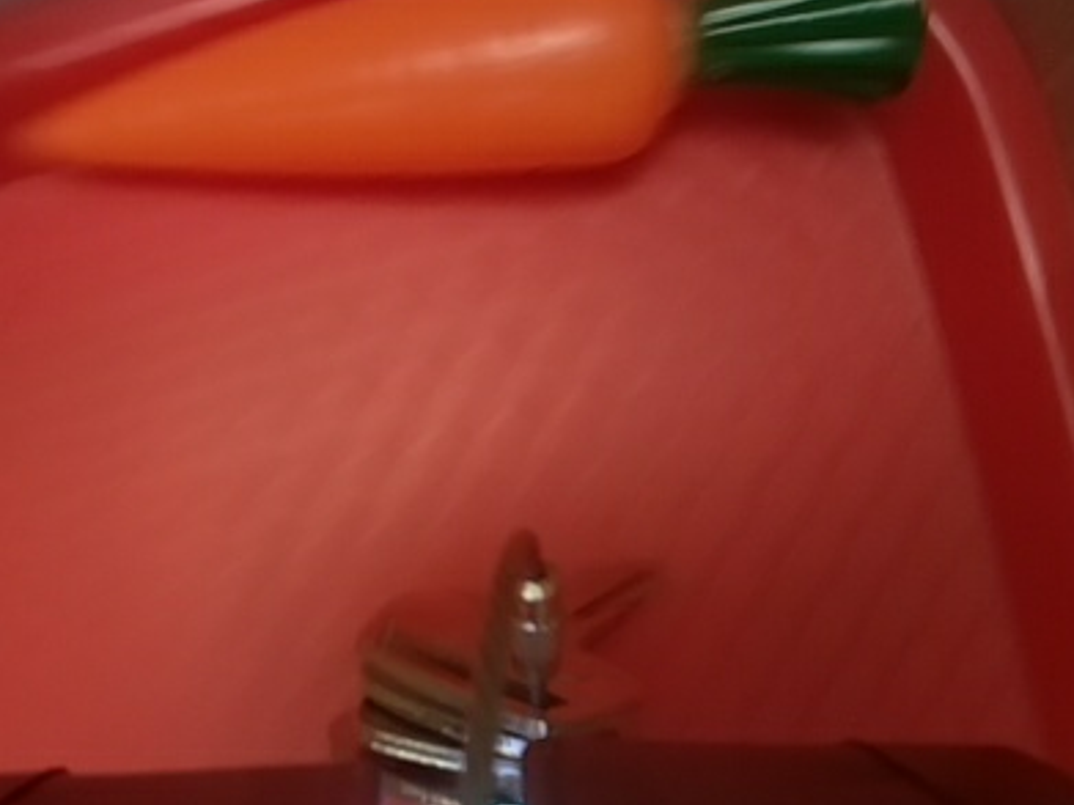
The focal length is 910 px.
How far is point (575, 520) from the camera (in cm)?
13.9
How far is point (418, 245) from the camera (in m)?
0.14
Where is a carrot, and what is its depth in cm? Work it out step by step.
Position in the image: (537, 61)
Edges: (85, 94), (921, 32)
Span in pixels = sqrt((921 - 85)**2 + (94 - 32)**2) = 838 px
Physical span ~ 11.0 cm
Distance from the camera = focal length * physical span / span in pixels = 910 * 11.0 / 838 = 11.9 cm
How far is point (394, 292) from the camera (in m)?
0.14
